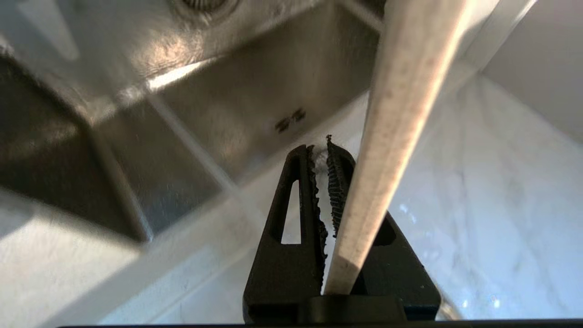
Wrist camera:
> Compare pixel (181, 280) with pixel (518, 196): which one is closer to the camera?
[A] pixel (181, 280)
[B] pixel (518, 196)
[A] pixel (181, 280)
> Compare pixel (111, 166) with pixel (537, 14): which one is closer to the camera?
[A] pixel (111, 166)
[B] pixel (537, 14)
[A] pixel (111, 166)
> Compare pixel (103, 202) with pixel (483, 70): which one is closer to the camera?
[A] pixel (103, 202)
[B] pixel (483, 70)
[A] pixel (103, 202)
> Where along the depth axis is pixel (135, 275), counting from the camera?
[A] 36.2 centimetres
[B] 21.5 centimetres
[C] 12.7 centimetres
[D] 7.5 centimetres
[A] 36.2 centimetres
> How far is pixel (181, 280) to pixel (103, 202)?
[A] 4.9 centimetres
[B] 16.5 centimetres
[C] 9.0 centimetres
[B] 16.5 centimetres
